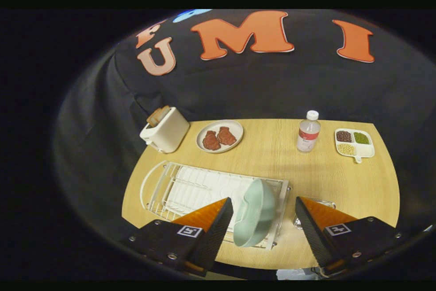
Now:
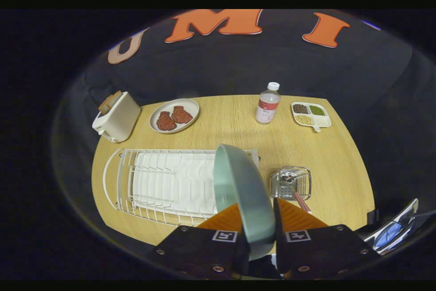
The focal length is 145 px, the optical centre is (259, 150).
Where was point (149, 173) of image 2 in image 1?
[187, 186]
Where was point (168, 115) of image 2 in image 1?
[214, 135]
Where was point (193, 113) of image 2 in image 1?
[238, 136]
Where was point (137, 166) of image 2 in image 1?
[178, 178]
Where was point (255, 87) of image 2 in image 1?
[298, 110]
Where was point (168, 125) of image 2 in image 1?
[213, 145]
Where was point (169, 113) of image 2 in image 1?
[215, 133]
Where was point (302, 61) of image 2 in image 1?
[344, 84]
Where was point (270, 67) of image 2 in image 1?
[311, 88]
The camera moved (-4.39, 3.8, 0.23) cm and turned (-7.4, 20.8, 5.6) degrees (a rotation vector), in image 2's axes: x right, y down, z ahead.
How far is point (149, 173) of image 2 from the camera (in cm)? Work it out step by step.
Match in image 1: (187, 186)
Lens distortion: too large to triangulate
Estimated depth ≈ 33.1 cm
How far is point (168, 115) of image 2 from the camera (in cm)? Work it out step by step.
Match in image 1: (214, 135)
Lens distortion: too large to triangulate
Estimated depth ≈ 42.7 cm
